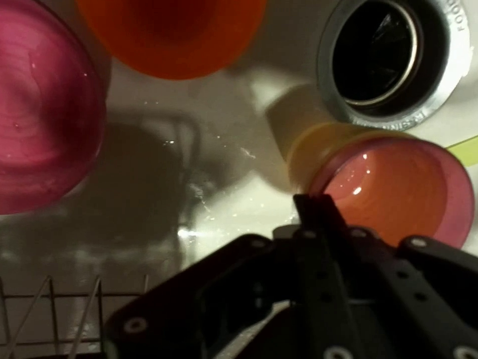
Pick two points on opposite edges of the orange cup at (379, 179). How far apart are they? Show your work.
Actual size ~ 13.7 cm
Edge pixels: (272, 131), (472, 221)
Size in the image = sqrt((472 - 272)**2 + (221 - 131)**2) = 219 px
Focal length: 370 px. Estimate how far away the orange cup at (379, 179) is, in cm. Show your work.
Depth = focal length * actual size / size in the image = 370 * 13.7 / 219 = 23.1 cm
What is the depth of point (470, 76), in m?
0.27
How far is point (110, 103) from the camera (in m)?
0.24
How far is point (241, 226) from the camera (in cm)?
28.1
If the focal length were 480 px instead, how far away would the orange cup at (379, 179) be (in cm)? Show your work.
Depth = focal length * actual size / size in the image = 480 * 13.7 / 219 = 30.0 cm
